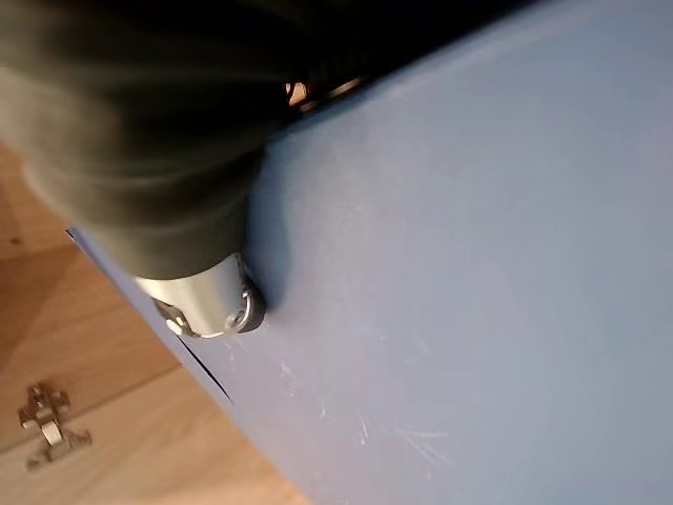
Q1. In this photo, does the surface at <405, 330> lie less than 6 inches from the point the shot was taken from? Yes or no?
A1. yes

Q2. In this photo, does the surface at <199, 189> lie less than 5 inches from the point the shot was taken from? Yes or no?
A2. yes

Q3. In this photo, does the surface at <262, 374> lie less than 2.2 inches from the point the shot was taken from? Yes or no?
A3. no

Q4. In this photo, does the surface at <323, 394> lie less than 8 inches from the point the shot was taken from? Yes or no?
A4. yes

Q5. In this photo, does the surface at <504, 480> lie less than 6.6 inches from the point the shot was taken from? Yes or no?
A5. yes

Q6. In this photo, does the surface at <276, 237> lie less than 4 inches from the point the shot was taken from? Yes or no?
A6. yes

